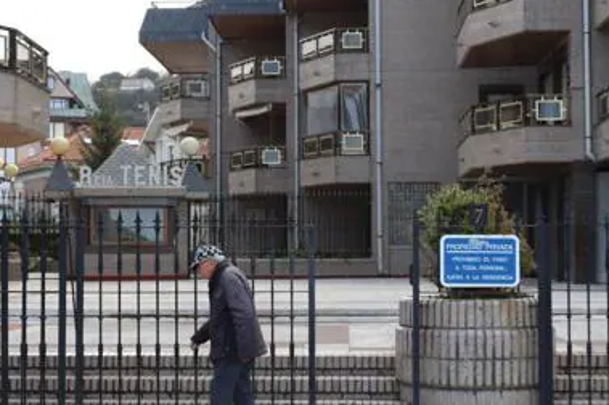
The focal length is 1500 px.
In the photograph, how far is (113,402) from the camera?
1272cm

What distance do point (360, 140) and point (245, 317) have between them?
122 feet

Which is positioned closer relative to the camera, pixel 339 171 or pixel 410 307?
pixel 410 307

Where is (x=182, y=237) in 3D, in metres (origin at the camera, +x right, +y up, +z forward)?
(-3.40, -0.96, 41.86)

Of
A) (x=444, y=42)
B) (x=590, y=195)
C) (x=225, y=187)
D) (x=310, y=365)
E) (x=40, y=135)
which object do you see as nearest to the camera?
(x=310, y=365)

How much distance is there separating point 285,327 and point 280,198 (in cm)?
3878

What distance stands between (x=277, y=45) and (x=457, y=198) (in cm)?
4931

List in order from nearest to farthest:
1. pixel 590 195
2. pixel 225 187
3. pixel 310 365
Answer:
pixel 310 365
pixel 590 195
pixel 225 187

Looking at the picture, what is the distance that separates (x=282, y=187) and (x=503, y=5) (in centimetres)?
1812

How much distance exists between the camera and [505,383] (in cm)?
1205

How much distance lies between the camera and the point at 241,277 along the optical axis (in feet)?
38.5

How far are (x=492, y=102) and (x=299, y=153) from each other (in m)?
12.9

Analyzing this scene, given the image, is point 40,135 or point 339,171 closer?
point 40,135

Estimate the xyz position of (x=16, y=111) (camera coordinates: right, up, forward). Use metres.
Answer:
(-5.36, 1.69, 27.77)

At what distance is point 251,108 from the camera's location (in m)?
57.4

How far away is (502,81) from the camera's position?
47.1 m

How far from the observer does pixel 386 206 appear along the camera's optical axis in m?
47.7

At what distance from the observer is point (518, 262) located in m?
12.2

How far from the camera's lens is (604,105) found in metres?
36.7

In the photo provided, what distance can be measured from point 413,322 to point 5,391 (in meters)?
3.36

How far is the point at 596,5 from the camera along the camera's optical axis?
36912 millimetres

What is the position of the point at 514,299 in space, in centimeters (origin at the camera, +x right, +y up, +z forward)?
(169, -78, 1221)

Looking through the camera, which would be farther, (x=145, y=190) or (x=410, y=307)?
(x=145, y=190)
